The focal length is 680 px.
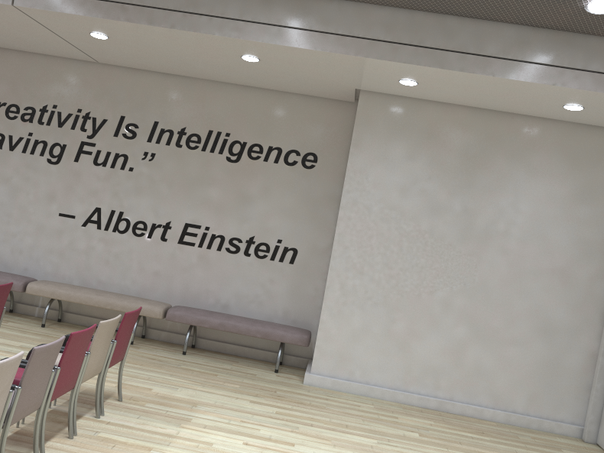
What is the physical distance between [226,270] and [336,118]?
2448 mm

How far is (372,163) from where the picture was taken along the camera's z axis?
7.94m

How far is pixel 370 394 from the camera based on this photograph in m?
7.88

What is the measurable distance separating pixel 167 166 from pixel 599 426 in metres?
6.08

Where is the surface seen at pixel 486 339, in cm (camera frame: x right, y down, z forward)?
(212, 130, 785)

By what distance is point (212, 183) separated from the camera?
8927 millimetres

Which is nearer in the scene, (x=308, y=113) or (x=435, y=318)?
(x=435, y=318)

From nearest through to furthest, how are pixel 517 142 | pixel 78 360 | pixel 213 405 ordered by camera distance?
pixel 78 360
pixel 213 405
pixel 517 142

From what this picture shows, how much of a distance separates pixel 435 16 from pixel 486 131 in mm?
1923

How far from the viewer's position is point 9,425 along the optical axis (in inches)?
155

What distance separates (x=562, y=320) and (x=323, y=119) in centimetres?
379

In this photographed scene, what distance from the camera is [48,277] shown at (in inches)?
357

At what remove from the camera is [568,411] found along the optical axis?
7.78 metres

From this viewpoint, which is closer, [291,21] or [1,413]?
[1,413]

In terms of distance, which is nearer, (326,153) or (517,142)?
(517,142)

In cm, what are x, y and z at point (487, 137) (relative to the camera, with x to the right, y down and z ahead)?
(212, -102, 785)

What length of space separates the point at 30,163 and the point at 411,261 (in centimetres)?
525

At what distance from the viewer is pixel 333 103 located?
883cm

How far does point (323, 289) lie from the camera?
28.9ft

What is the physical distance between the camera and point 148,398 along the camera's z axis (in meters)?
6.30

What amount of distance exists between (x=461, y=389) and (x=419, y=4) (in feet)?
14.1

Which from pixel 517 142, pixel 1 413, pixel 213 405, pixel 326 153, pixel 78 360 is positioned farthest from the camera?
pixel 326 153

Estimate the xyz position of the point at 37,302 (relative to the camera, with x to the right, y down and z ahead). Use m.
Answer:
(-3.60, 1.03, 9.09)
